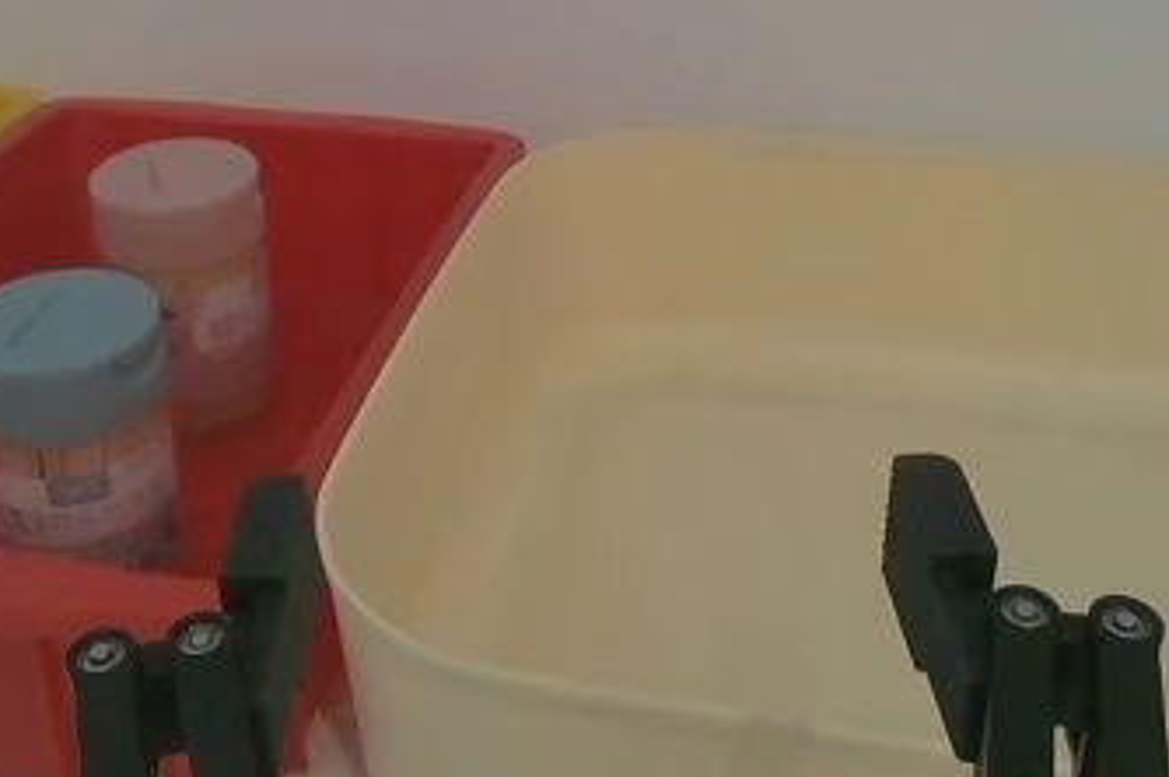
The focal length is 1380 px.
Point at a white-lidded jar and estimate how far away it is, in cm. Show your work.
Position in the image: (180, 197)
Opposite edges: (169, 140), (204, 424)
Size in pixels = √((204 − 169)² + (424 − 140)²) = 286 px
True size ≈ 8.6 cm
Distance = focal length × true size ÷ size in pixels = 1380 × 8.6 ÷ 286 = 41.5 cm
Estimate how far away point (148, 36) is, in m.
0.558
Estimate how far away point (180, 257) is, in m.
0.388
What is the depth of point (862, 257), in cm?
44.9
